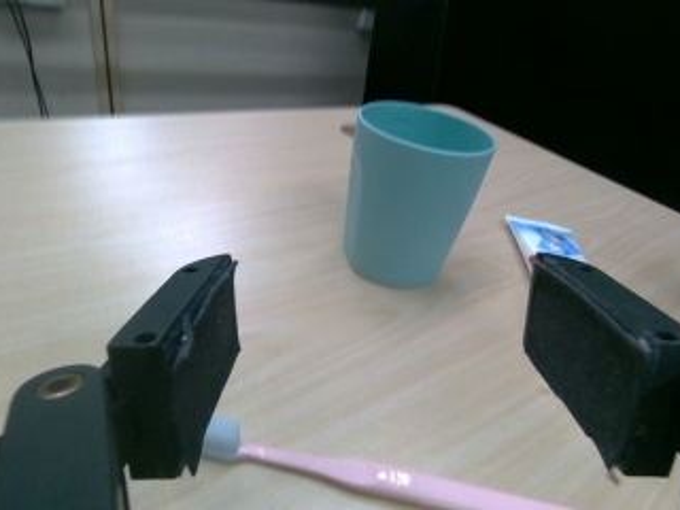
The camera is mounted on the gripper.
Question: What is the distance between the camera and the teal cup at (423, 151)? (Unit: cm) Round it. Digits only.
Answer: 25

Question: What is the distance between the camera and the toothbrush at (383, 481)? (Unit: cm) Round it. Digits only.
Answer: 19

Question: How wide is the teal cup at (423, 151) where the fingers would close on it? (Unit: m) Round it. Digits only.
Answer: 0.07

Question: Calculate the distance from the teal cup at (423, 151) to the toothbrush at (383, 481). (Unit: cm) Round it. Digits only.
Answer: 16

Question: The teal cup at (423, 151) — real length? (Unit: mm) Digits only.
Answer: 124

